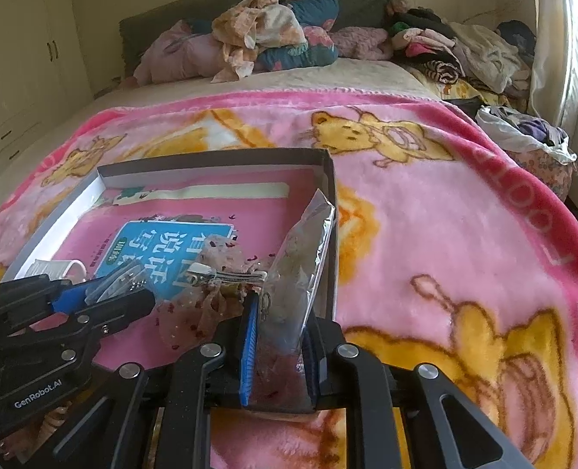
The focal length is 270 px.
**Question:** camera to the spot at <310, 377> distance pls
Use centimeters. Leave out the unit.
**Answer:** 7.5

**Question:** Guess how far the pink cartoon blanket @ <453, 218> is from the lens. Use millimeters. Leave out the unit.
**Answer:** 220

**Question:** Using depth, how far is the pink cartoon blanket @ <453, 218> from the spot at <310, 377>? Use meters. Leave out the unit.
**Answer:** 0.218

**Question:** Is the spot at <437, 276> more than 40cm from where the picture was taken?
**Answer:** no

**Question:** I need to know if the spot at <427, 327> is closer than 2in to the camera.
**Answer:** no

